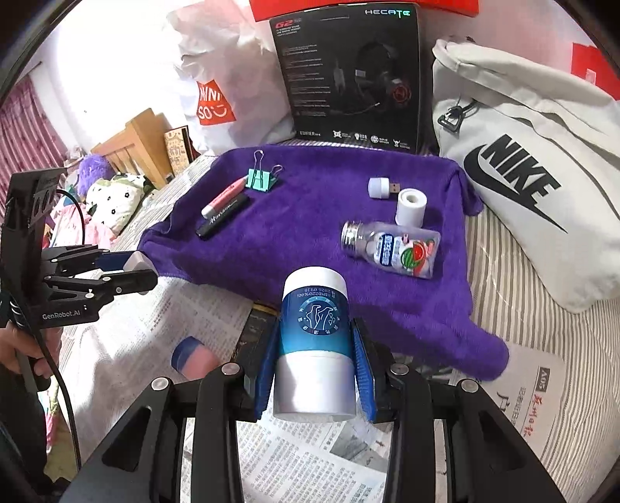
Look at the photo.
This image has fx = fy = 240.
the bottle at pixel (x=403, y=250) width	38mm.
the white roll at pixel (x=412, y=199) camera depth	213mm.
